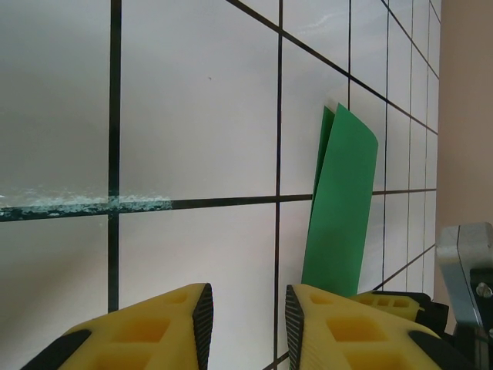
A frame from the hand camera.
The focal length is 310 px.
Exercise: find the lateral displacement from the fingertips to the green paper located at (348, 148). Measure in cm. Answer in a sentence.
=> With respect to the gripper tips, the lateral displacement of the green paper located at (348, 148) is 8.5 cm to the right.
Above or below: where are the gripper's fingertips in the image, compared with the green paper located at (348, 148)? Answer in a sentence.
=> In the image, the gripper's fingertips are below the green paper located at (348, 148).
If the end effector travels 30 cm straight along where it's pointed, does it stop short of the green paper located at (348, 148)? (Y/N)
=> N
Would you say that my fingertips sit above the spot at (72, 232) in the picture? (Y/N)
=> N.
